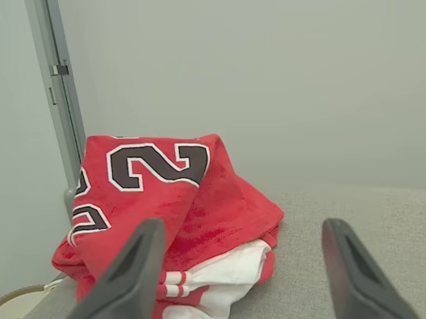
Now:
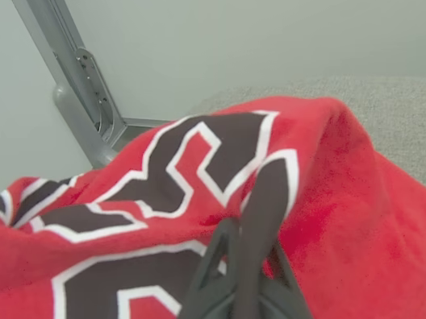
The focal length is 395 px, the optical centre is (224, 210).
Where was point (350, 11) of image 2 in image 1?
[270, 142]
